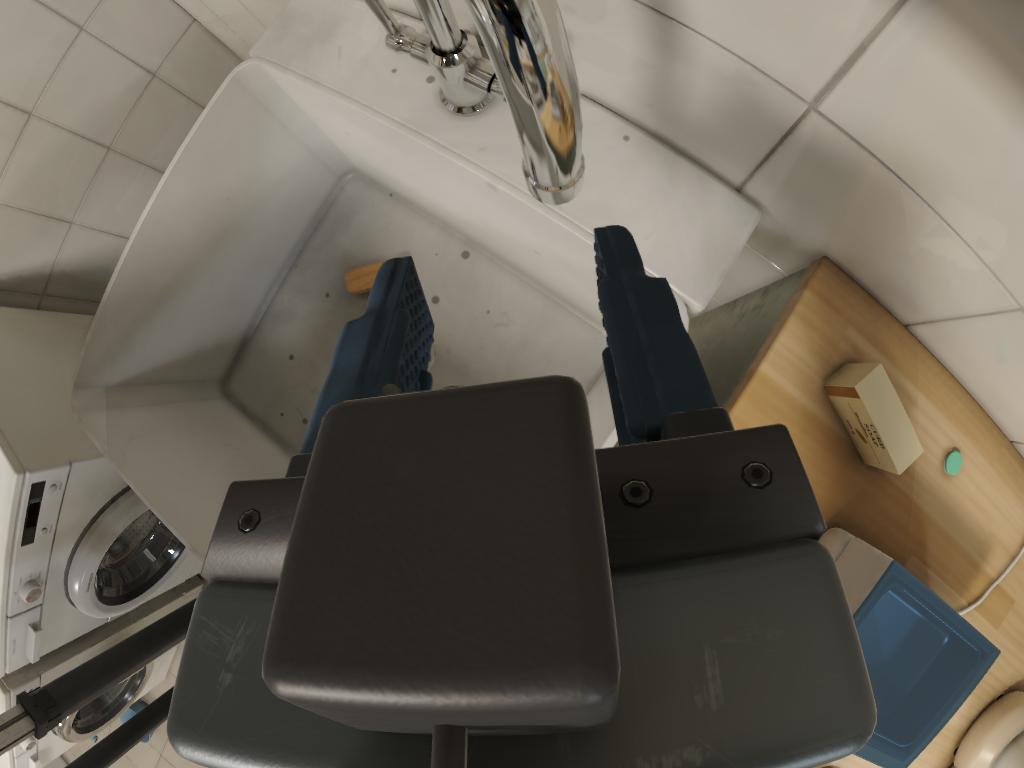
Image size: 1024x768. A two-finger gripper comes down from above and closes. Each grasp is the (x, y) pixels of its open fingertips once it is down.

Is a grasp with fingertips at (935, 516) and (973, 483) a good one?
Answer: No

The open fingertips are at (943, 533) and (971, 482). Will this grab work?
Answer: No

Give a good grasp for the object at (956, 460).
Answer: [[936, 488], [962, 435]]

